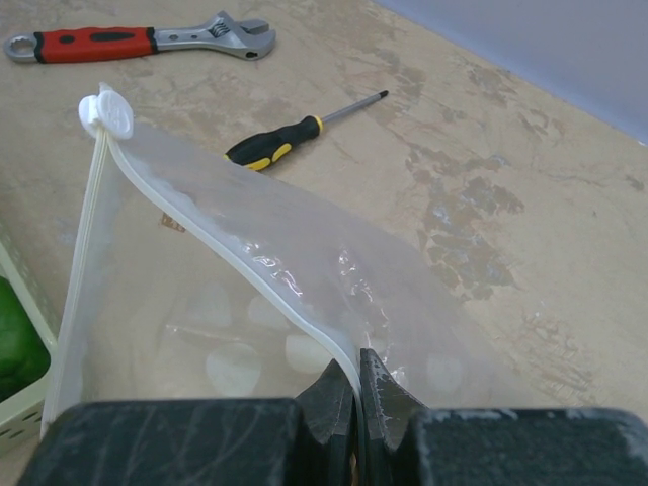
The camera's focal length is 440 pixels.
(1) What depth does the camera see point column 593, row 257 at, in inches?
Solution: 15.9 inches
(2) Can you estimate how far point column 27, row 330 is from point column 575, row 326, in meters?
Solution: 0.407 meters
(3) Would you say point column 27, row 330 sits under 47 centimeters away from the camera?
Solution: yep
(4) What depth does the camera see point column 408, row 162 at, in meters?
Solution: 0.437 meters
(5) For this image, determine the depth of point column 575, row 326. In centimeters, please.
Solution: 36.7 centimeters
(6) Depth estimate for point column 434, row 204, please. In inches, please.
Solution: 16.4 inches
